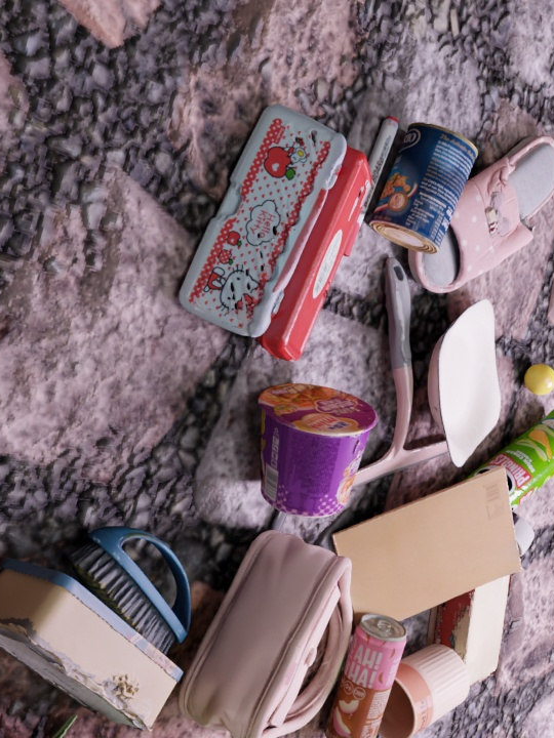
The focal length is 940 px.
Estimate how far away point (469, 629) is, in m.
1.141
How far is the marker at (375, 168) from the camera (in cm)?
92.3
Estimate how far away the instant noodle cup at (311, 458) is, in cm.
88.9
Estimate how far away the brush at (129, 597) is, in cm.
80.3
